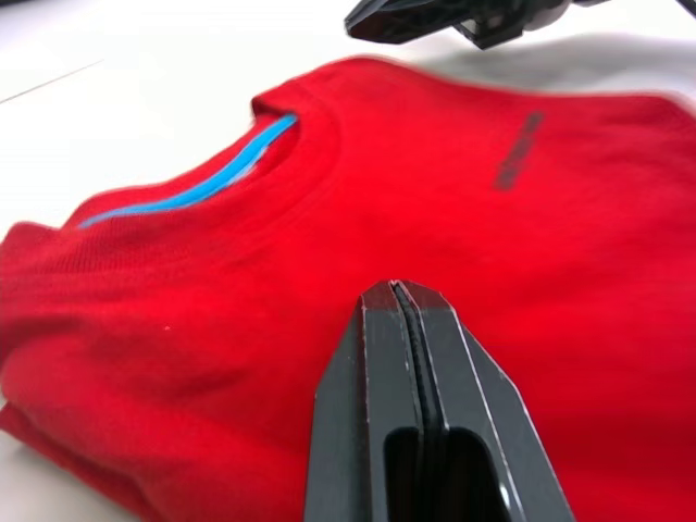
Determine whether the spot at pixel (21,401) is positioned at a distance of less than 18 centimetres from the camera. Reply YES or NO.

YES

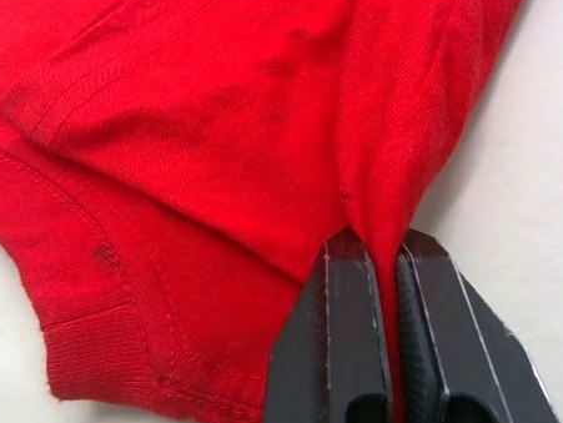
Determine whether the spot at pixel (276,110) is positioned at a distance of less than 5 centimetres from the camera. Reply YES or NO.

NO

